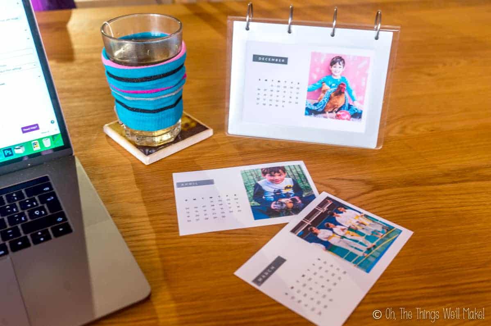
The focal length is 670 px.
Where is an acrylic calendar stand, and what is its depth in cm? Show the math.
Location: (299, 76)
Endpoints: (227, 73), (389, 85)
Span in the image = sqrt((389 - 227)**2 + (85 - 73)**2) = 162 px
Actual span ~ 18.0 cm
Depth = focal length * actual span / span in the image = 670 * 18.0 / 162 = 74.4 cm
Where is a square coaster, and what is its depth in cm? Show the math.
Location: (166, 149)
Endpoints: (114, 140), (212, 133)
Span in the image = sqrt((212 - 114)**2 + (140 - 133)**2) = 98 px
Actual span ~ 11.2 cm
Depth = focal length * actual span / span in the image = 670 * 11.2 / 98 = 76.6 cm
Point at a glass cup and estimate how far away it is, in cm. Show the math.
Location: (143, 52)
Endpoints: (139, 14), (155, 145)
Span in the image = sqrt((155 - 139)**2 + (145 - 14)**2) = 132 px
Actual span ~ 14.3 cm
Depth = focal length * actual span / span in the image = 670 * 14.3 / 132 = 72.6 cm
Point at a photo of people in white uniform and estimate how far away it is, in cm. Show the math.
Location: (346, 233)
Endpoints: (302, 220), (389, 246)
Span in the image = sqrt((389 - 302)**2 + (246 - 220)**2) = 91 px
Actual span ~ 8.9 cm
Depth = focal length * actual span / span in the image = 670 * 8.9 / 91 = 65.5 cm
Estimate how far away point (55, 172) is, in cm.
69.4
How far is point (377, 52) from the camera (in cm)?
72.9
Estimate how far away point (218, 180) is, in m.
0.716
